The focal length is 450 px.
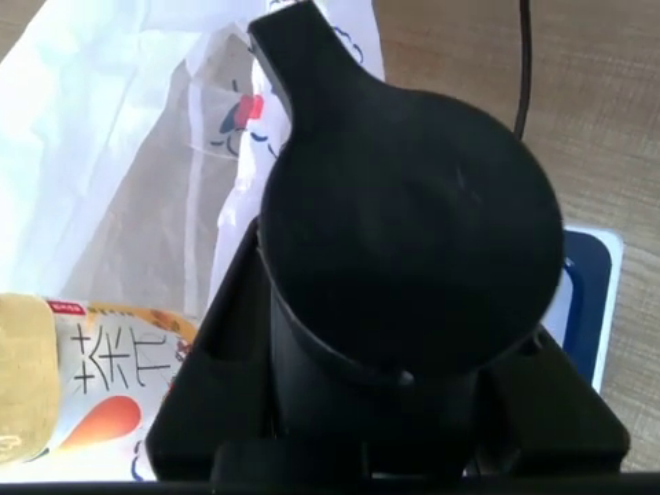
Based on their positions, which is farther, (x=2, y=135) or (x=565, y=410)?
(x=2, y=135)

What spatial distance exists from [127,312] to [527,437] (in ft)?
0.613

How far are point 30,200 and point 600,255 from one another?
0.920ft

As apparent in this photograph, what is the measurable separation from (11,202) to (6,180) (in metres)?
0.013

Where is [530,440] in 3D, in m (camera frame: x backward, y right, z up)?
(-0.071, 0.031, -0.030)

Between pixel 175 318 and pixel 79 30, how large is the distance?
15.4 cm

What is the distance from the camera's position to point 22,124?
21.9 centimetres

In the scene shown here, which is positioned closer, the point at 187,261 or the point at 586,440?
the point at 586,440

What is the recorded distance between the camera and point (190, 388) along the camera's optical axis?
0.075m

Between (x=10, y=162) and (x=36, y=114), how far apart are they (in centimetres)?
2.9

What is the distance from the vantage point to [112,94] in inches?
9.75

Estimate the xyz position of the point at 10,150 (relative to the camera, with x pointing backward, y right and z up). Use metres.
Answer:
(-0.222, -0.164, 0.050)

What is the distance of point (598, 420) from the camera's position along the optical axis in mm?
75

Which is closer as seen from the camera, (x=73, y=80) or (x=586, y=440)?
(x=586, y=440)

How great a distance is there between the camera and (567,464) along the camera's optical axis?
69 mm

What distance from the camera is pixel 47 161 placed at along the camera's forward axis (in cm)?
23.9

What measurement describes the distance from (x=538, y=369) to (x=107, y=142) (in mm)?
263

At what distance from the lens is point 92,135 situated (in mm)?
251

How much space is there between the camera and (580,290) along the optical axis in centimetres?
17.8

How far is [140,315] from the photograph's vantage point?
21.7 centimetres

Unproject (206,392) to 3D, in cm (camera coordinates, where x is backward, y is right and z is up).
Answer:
(-7.5, -2.1, -2.4)
